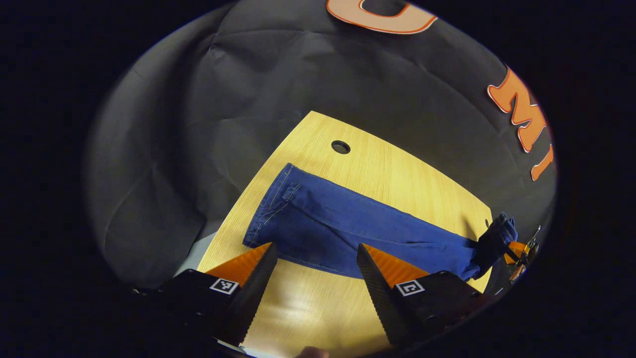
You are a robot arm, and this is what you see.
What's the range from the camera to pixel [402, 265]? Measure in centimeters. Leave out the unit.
9.5
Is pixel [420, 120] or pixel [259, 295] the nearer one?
pixel [259, 295]
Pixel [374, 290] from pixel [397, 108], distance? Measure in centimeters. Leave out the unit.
50.5
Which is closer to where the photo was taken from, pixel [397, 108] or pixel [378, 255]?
pixel [378, 255]
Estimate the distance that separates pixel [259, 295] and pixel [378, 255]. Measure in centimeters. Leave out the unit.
10.6
